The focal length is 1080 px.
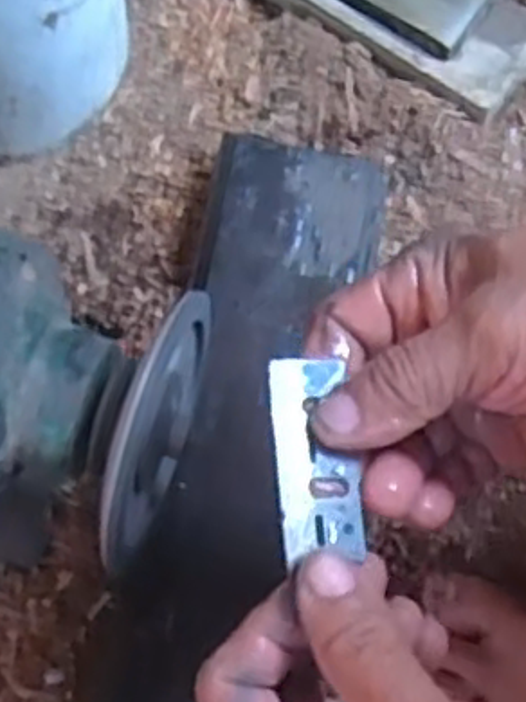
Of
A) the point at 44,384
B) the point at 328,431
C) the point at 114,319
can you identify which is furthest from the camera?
the point at 114,319

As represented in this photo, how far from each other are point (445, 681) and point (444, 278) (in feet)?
0.887

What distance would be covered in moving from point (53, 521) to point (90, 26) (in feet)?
0.903

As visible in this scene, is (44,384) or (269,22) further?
(269,22)

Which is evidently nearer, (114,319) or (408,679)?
(408,679)

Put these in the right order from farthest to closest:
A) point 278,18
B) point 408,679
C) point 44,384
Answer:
point 278,18 → point 44,384 → point 408,679

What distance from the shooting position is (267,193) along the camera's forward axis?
0.600 m

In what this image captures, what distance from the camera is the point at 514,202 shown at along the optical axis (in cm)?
64.5

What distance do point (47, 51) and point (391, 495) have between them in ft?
1.157

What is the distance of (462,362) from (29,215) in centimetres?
38.6

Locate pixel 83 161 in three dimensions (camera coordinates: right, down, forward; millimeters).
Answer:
(-111, -118, 662)

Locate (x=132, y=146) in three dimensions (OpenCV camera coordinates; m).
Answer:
(-0.081, -0.126, 0.662)

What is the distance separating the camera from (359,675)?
30.3 cm

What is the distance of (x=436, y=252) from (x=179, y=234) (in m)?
0.308

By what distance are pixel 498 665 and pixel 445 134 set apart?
11.92 inches

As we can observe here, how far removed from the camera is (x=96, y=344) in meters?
0.456

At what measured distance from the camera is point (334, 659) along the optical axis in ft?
1.016

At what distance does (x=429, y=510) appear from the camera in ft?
1.175

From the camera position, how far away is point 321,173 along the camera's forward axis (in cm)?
60.8

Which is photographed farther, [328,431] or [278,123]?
[278,123]

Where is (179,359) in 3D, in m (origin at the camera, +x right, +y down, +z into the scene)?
(-0.036, 0.003, 0.468)

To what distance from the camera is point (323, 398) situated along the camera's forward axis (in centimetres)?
34.5

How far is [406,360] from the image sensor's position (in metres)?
0.333
